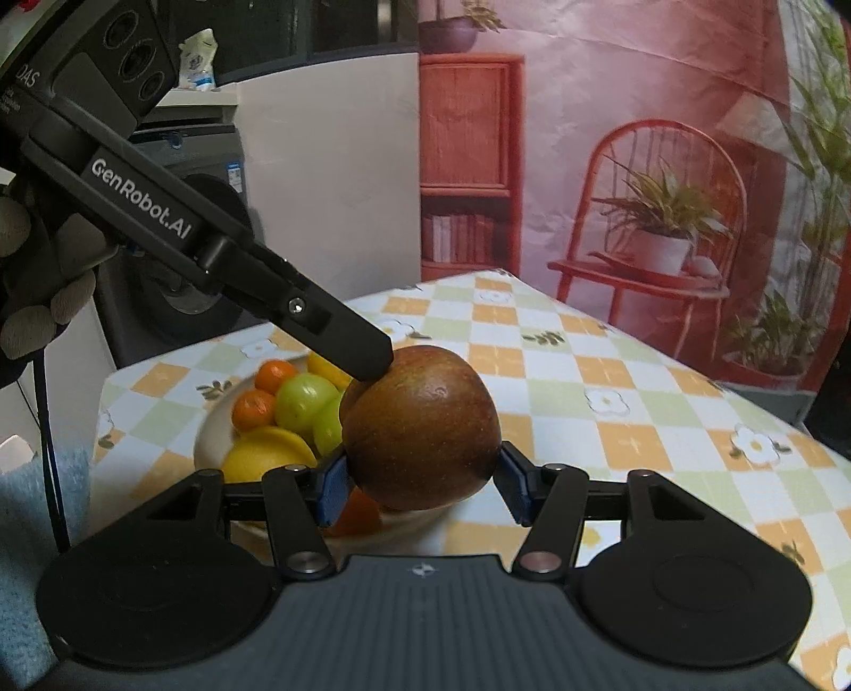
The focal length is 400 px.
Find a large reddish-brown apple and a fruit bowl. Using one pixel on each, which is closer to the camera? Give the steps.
Large reddish-brown apple: pixel (420, 430), depth: about 11.3 cm
Fruit bowl: pixel (217, 435), depth: about 24.7 cm
Compare the depths: 11.3 < 24.7
Closer: large reddish-brown apple
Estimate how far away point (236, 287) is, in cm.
9.7
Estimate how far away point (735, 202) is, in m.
0.616
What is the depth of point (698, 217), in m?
0.658
